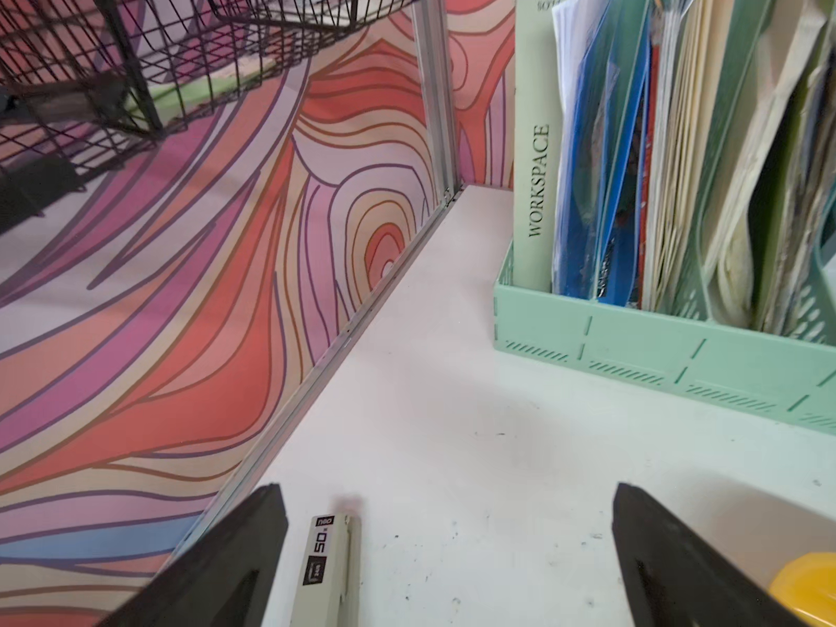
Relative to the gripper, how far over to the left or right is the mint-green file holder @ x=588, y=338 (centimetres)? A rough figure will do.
right 12
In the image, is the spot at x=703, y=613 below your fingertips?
yes
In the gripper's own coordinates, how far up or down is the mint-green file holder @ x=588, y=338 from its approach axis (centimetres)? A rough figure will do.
down 7
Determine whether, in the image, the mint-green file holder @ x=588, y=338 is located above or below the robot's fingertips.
above
